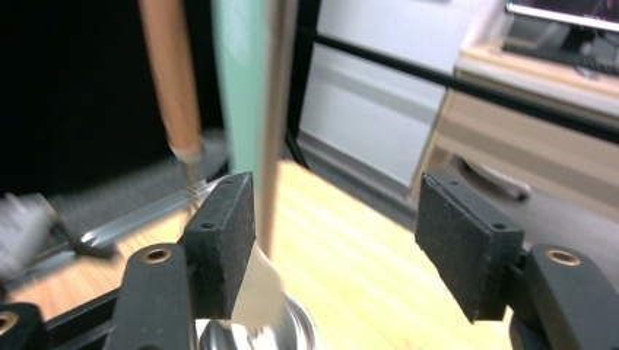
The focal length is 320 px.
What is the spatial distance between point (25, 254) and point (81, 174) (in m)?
1.234

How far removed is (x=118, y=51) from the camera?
1.153 meters

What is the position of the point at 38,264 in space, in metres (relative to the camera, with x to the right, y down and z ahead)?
(-0.231, 0.077, 0.270)

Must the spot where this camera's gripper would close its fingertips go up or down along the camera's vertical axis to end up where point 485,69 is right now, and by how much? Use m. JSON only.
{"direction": "up", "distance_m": 0.398}

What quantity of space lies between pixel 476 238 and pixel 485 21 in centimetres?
153.8

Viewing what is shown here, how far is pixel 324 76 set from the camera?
5.537 ft

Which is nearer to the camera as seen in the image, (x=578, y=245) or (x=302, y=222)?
(x=302, y=222)

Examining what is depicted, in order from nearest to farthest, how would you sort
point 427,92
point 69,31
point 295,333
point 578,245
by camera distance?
point 295,333
point 69,31
point 427,92
point 578,245

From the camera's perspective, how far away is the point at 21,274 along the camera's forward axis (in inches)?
10.11

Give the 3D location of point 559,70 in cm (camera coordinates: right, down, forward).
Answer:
(90.6, -37.6, 113.6)

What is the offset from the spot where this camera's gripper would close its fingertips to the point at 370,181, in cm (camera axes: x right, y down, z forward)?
(32.0, 3.0, 159.5)

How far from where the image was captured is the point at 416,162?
151.9cm

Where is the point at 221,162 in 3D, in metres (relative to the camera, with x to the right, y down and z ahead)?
(-0.470, -0.065, 1.701)

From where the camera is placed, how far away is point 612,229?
5.209ft

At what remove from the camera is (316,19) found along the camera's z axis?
1542 mm

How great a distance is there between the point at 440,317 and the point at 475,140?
110.2 centimetres

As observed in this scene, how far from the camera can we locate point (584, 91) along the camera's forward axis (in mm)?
1017

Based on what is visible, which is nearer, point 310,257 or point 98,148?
point 310,257

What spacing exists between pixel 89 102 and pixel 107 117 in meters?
0.090

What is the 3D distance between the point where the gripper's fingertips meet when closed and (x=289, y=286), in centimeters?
36.1

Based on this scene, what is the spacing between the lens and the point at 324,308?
41.9 cm

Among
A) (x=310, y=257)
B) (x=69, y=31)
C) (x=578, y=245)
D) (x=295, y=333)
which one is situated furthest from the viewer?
(x=578, y=245)

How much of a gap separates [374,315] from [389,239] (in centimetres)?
14.9

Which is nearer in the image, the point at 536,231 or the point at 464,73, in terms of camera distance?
the point at 464,73

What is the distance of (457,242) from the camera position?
8.1 centimetres

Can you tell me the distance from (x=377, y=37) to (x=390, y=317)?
1.295m

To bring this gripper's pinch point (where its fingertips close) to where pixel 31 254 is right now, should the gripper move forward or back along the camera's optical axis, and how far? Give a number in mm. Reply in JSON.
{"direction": "forward", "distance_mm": 152}
